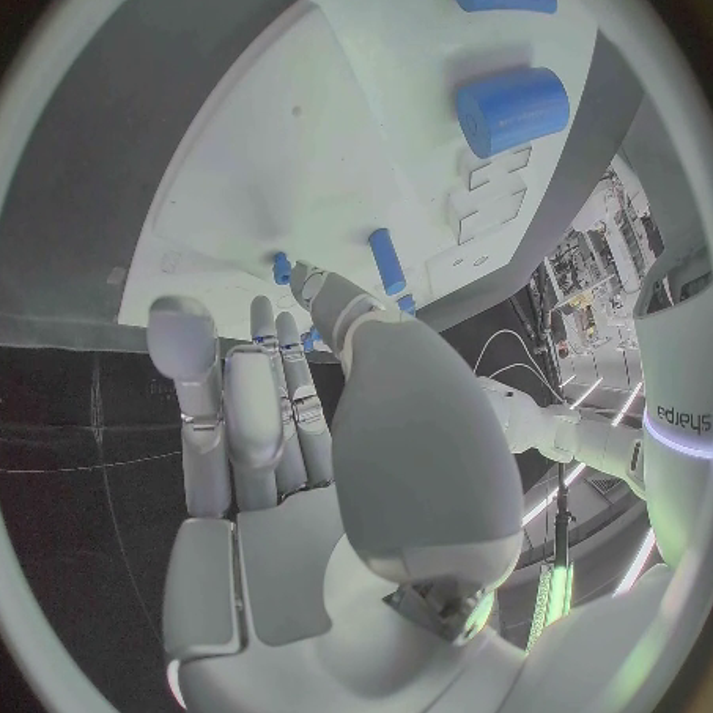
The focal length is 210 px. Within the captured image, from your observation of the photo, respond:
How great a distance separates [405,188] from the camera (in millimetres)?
127

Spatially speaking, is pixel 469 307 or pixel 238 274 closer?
pixel 238 274

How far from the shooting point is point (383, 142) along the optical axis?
9.3 cm

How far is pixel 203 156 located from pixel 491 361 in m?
0.84

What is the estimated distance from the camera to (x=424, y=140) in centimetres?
9.7

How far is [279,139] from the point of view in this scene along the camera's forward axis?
0.08m

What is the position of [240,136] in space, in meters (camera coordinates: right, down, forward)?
(-0.051, -0.079, 0.066)

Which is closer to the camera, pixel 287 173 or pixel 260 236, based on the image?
pixel 287 173

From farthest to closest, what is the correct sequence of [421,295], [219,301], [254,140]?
[421,295] > [219,301] > [254,140]

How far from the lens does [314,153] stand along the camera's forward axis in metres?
0.09

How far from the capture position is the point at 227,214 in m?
0.10

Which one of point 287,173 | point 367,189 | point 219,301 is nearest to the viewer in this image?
point 287,173

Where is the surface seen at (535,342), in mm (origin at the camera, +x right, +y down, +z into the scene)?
(673, -43, 630)

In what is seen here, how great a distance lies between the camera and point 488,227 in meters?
0.16

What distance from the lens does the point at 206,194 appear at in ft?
0.27

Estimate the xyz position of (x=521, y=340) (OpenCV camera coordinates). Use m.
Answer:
(0.605, -0.047, 0.641)

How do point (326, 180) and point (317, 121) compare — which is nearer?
point (317, 121)

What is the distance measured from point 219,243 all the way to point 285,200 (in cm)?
4.9

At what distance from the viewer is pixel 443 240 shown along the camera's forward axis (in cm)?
19.8

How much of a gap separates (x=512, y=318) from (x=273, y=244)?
83.2cm

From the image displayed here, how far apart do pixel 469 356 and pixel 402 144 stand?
2.393 feet

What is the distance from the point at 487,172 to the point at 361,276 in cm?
14.0

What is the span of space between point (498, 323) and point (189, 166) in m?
0.86
